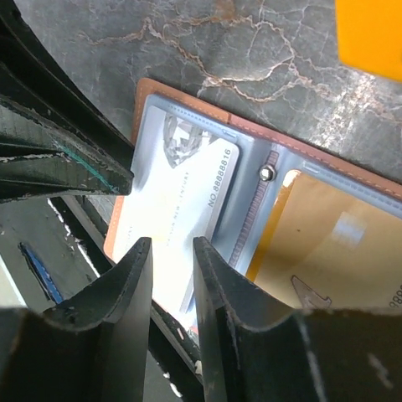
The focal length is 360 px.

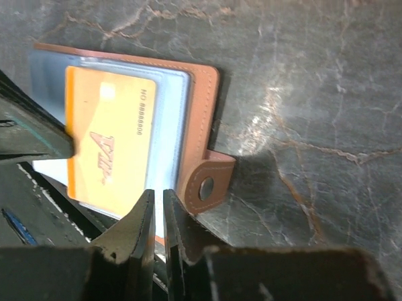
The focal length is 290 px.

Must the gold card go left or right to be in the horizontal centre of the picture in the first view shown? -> left
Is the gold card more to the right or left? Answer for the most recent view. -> left
